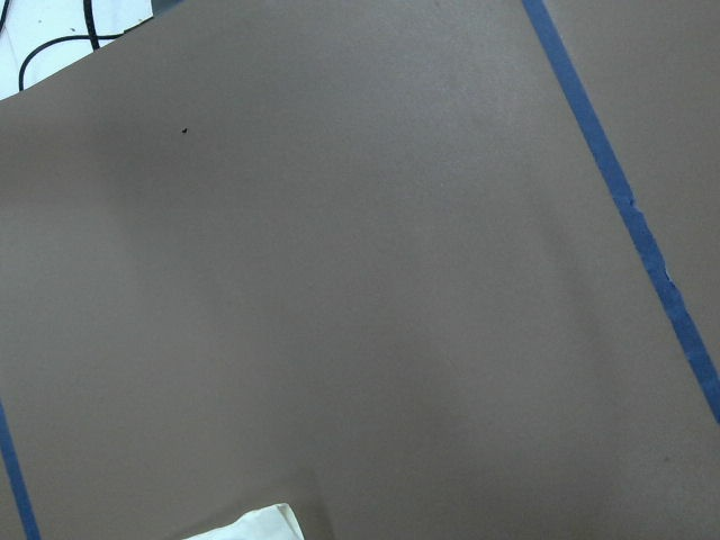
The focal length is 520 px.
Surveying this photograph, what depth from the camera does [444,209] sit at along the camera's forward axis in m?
0.289

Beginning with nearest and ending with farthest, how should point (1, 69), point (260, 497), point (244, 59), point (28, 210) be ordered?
point (260, 497) < point (244, 59) < point (28, 210) < point (1, 69)

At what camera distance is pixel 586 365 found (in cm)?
26.8

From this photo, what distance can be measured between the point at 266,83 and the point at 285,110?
0.86 inches

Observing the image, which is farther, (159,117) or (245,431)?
(159,117)

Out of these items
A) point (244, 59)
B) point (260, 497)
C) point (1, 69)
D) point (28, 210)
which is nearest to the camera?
point (260, 497)

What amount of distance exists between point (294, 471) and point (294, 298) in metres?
0.098

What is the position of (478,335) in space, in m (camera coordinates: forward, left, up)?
(0.280, -0.063, -0.036)

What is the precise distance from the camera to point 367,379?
0.290m

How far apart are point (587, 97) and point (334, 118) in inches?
5.49

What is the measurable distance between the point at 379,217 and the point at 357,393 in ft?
0.326

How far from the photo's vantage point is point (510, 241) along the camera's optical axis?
280mm

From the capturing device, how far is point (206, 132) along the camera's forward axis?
12.66 inches

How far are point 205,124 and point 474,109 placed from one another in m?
0.163

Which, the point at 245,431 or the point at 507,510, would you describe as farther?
the point at 245,431

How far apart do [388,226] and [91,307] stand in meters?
0.195

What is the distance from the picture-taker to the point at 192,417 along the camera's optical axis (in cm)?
30.9

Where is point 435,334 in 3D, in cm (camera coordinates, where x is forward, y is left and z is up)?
(28.4, -4.1, -3.6)

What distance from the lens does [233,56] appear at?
322 millimetres

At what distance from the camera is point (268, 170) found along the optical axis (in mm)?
311

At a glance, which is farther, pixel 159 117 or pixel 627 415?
pixel 159 117

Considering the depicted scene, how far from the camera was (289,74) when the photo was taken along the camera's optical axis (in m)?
0.314

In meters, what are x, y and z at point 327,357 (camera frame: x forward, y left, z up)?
(0.295, 0.019, -0.051)
